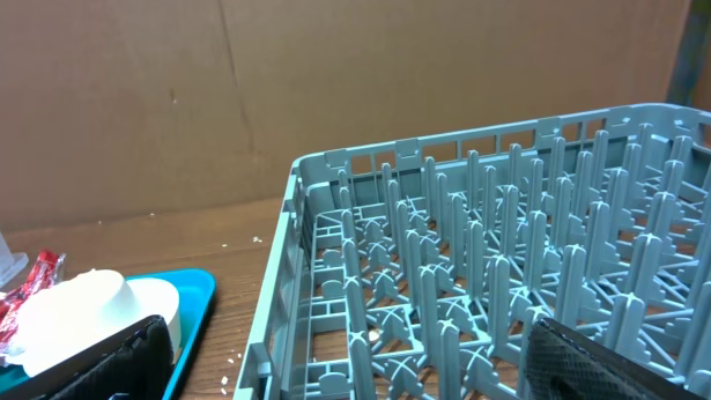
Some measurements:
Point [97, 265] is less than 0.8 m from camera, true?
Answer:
Yep
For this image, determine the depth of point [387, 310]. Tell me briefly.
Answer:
Approximately 0.334 m.
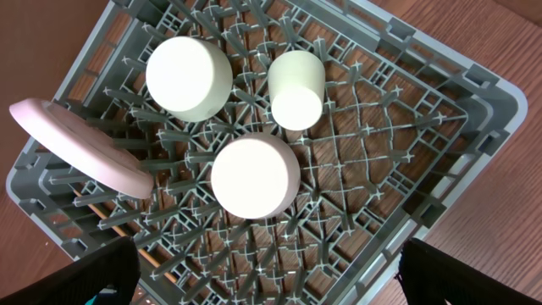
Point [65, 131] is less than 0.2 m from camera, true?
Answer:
Nope
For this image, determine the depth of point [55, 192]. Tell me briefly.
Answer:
Approximately 0.453 m.
